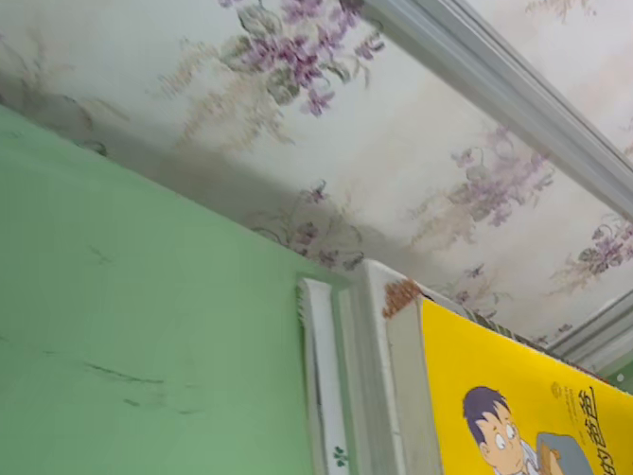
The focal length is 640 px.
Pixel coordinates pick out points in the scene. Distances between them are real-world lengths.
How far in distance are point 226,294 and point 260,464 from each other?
75mm

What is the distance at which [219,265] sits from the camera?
1.033 ft

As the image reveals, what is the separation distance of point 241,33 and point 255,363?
0.793ft

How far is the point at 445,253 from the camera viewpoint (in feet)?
2.206

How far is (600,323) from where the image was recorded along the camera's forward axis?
807 millimetres

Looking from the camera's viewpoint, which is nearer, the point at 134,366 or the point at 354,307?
the point at 134,366

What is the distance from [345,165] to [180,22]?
6.42 inches

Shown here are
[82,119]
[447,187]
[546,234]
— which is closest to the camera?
[82,119]

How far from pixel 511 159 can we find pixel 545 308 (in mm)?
269

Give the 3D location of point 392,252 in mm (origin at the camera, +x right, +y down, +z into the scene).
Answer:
(77, 14, 657)

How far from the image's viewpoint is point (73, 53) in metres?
0.458

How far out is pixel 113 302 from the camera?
27.2 centimetres

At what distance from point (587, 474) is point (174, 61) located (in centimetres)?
34.9

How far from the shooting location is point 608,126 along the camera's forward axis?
572 mm

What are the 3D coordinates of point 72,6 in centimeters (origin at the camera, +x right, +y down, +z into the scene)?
(-12.4, -11.7, 43.8)

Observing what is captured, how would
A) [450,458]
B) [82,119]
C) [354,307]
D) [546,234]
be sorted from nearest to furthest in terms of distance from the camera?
1. [450,458]
2. [354,307]
3. [82,119]
4. [546,234]

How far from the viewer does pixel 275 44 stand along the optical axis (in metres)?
0.473

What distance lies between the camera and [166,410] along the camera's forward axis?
0.835 ft

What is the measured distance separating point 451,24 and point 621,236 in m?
0.415

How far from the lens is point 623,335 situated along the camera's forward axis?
2.603 ft

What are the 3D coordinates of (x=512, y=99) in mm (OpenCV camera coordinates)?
(137, -93, 449)

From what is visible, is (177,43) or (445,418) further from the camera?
(177,43)

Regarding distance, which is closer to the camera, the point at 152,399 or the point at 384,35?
the point at 152,399
